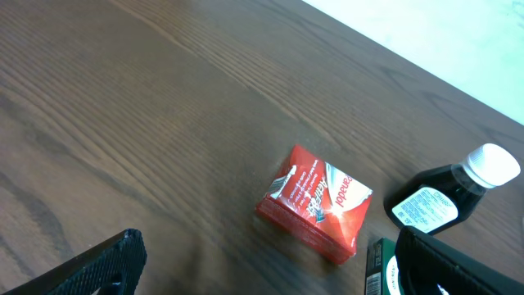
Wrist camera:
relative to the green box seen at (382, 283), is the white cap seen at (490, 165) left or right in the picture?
right
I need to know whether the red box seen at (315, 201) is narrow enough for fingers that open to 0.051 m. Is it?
no
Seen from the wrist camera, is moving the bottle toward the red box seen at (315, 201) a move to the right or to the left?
left
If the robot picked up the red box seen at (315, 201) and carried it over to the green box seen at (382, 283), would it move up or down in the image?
down
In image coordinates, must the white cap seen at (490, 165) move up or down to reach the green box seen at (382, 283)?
down
